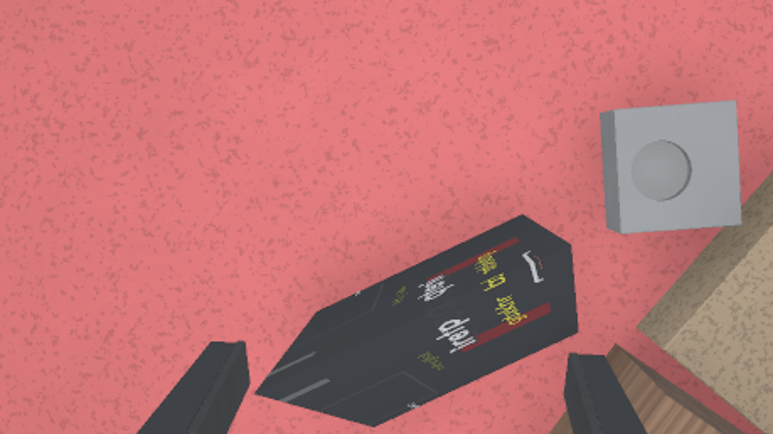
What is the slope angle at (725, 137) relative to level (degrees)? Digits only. 0
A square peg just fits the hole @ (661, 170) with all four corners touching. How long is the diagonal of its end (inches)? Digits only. 1.2
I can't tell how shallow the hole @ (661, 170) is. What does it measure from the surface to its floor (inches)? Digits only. 0.2
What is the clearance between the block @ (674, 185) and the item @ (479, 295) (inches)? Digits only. 1.5
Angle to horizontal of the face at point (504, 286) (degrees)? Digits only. 57
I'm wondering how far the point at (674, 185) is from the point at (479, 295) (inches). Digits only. 5.6
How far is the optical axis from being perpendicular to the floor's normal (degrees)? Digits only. 83
